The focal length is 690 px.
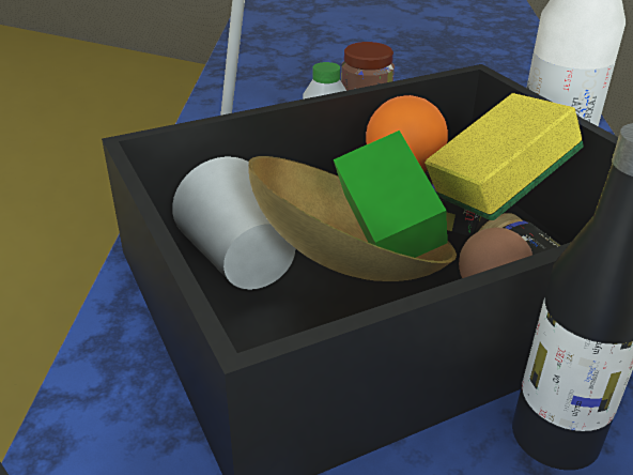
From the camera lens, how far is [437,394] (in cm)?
46.7

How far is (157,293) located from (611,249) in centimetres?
31.2

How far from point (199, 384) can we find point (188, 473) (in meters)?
0.061

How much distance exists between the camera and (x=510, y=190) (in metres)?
0.554

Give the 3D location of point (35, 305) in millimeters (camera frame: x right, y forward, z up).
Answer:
(-821, 2002, -199)

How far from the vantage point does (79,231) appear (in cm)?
231.2

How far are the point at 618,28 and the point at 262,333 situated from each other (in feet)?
1.381

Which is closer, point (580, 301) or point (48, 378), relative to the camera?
point (580, 301)

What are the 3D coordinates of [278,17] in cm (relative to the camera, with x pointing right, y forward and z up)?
(-6.8, 123.0, 39.5)

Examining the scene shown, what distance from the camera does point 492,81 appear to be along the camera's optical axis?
70.3cm

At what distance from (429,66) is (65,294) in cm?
142.6

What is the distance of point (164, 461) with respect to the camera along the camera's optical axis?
18.08 inches

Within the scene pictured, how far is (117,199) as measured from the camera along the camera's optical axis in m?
0.589

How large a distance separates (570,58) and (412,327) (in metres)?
0.359

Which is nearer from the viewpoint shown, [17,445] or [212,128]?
[17,445]

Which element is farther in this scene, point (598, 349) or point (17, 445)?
point (17, 445)

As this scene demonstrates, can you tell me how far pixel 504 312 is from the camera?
451 mm

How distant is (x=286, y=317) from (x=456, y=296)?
19.3cm

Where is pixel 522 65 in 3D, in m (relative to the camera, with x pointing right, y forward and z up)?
(0.314, 1.049, 0.262)

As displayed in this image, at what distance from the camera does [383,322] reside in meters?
0.399

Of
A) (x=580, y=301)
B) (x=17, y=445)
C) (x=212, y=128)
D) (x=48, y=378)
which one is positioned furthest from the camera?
(x=212, y=128)

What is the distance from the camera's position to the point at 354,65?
0.821 meters

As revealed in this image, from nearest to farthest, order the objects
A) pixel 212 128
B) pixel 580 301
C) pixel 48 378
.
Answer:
pixel 580 301 < pixel 48 378 < pixel 212 128
